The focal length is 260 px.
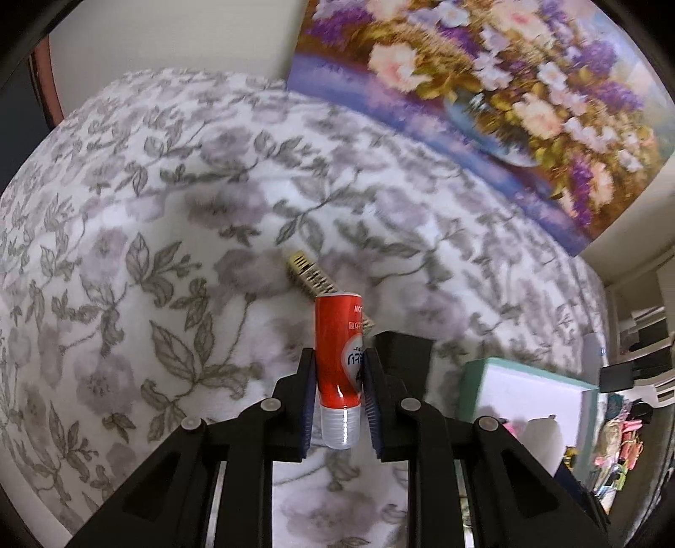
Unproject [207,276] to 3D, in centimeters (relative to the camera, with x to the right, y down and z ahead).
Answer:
(-10.5, -1.1, 19.3)

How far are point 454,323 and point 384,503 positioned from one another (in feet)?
0.578

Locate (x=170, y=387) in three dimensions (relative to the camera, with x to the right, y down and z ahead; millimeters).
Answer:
(-124, 74, 155)

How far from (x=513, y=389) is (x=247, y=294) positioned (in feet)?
0.916

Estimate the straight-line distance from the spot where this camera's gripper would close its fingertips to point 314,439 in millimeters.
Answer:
86

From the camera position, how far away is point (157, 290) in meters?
0.178

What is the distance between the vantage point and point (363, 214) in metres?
0.247

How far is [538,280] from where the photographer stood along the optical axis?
285 millimetres

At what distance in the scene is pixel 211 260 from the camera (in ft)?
0.653

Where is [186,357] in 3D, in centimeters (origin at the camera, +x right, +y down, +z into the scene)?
(-11.3, 5.1, 16.7)

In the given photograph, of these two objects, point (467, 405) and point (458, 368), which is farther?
point (458, 368)

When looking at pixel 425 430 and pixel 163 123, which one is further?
pixel 163 123

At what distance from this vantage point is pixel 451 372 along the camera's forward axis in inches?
8.26

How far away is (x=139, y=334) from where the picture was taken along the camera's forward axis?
0.531 ft

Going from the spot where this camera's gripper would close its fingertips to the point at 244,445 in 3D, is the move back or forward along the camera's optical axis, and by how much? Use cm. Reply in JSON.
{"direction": "back", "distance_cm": 7.3}

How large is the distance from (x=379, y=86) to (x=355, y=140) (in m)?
0.102

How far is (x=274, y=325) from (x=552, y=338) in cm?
35.2

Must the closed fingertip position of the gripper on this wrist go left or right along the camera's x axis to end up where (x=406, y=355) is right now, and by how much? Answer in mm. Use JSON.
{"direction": "right", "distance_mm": 50}

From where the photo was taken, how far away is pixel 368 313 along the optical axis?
0.697 feet

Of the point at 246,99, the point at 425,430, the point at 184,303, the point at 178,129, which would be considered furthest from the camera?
the point at 246,99

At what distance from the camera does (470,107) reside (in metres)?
0.254

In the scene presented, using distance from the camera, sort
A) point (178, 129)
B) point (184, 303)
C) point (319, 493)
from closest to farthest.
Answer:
point (319, 493)
point (184, 303)
point (178, 129)

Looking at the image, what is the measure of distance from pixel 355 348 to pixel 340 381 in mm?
15

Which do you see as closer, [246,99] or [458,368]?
[458,368]

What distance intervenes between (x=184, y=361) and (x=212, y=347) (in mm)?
26

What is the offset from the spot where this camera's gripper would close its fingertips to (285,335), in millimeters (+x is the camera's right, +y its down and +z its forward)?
(-38, 0, 61)

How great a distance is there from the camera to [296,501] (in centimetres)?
14.5
